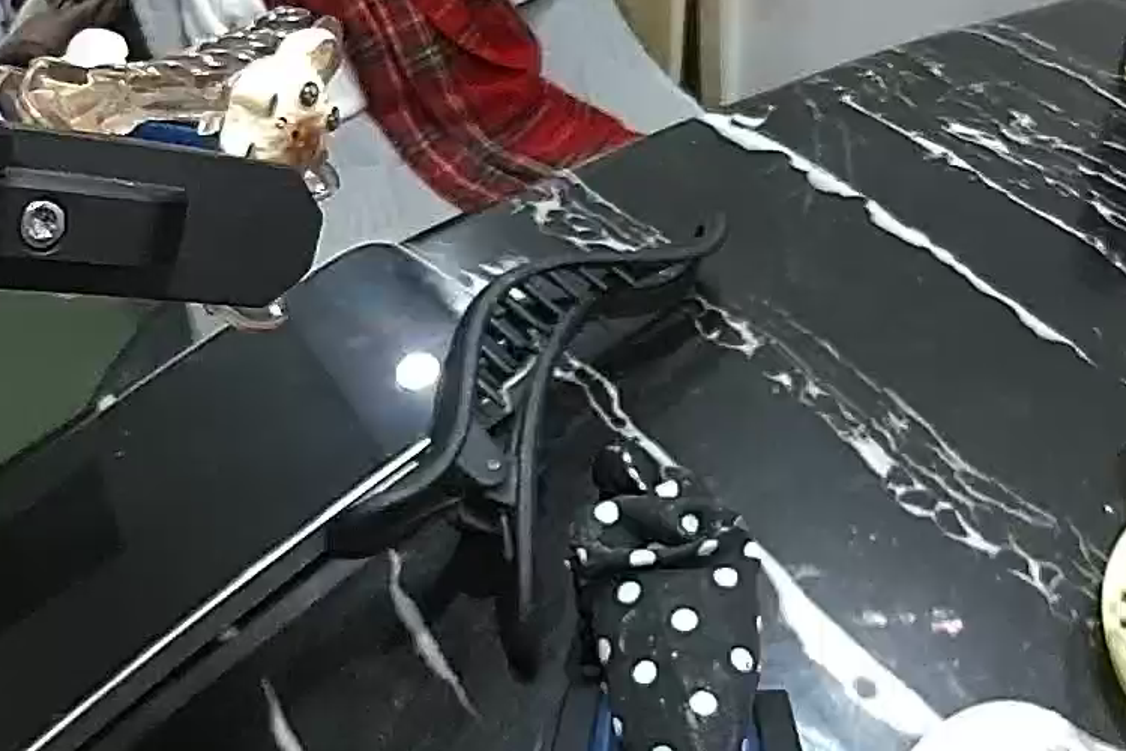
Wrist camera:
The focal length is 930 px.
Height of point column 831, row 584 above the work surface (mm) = 0
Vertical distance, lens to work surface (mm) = 133
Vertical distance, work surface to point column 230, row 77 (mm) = 89
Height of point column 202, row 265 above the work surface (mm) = 74
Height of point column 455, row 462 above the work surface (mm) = 25
